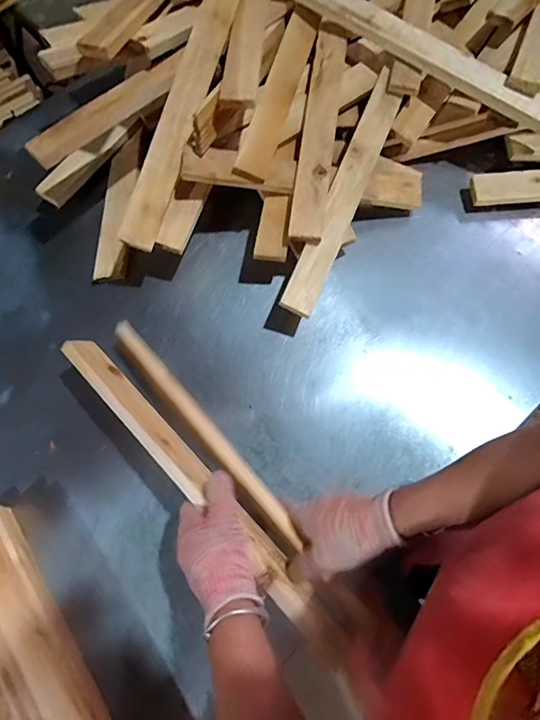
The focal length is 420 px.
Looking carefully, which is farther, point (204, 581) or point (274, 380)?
point (274, 380)

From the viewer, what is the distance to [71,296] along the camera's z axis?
69.7 centimetres

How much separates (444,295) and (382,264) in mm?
112

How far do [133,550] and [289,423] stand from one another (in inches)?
10.84

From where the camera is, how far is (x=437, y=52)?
672 mm

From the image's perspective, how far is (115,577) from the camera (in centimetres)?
57.0

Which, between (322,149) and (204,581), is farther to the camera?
(322,149)

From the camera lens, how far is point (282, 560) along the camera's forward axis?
493 mm

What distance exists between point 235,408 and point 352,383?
178 mm

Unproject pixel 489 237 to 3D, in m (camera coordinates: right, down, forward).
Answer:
(0.369, -0.206, 0.705)

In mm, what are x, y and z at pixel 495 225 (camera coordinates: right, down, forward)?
(385, -230, 716)

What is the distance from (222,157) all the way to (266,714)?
656mm

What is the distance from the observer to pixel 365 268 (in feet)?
2.275

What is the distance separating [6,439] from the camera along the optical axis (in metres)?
0.626

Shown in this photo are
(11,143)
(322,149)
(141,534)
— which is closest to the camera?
(141,534)

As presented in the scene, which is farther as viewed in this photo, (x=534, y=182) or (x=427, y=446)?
(x=534, y=182)

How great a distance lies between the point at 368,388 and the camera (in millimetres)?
625

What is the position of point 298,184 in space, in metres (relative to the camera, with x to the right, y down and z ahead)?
(0.043, -0.269, 0.642)

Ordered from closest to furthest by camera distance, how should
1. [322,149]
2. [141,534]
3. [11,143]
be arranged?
[141,534], [322,149], [11,143]

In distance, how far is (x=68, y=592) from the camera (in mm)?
572

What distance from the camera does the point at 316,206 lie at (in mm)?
627

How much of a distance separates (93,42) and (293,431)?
605 millimetres

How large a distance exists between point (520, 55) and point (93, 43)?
0.637 meters
